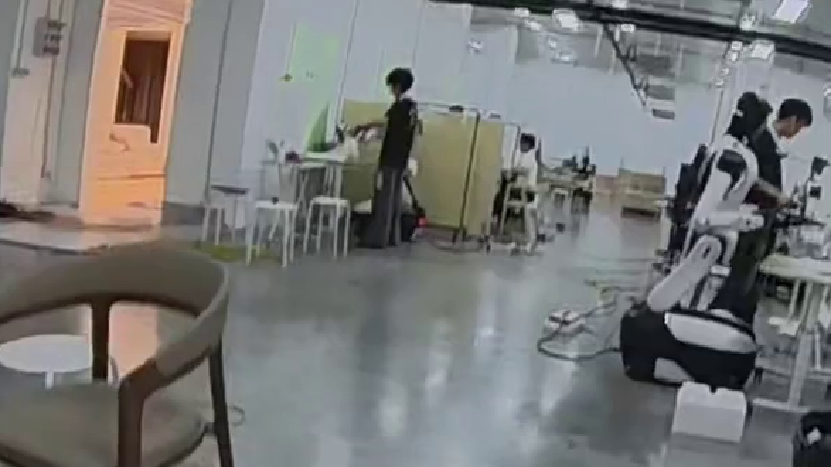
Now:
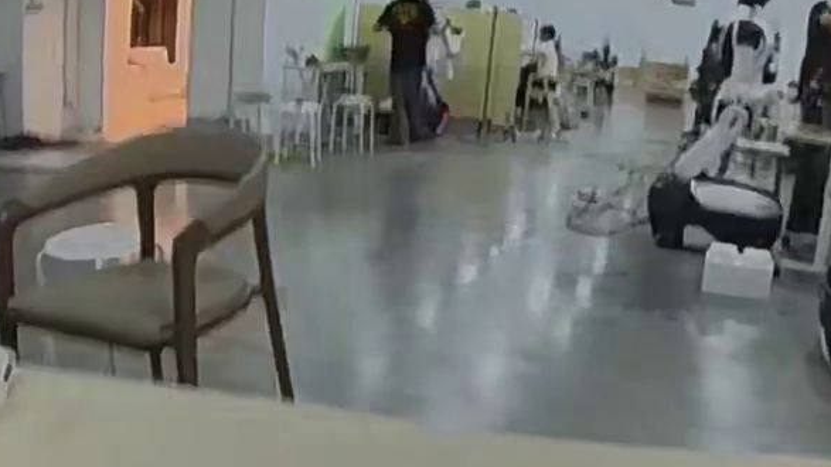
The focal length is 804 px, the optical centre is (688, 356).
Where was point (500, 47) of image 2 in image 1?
[481, 154]
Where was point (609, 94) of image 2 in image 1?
[586, 203]
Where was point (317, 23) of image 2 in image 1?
[300, 117]
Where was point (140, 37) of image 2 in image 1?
[125, 112]
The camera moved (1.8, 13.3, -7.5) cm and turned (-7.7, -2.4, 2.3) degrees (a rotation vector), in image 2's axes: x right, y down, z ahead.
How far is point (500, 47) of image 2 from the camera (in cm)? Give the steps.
Same point in image 1: (481, 154)
Lens distortion: too large to triangulate
Estimated depth ≈ 688.4 cm
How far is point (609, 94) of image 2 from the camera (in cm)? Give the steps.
Same point in image 1: (586, 203)
Lens distortion: too large to triangulate
Estimated depth ≈ 714.1 cm
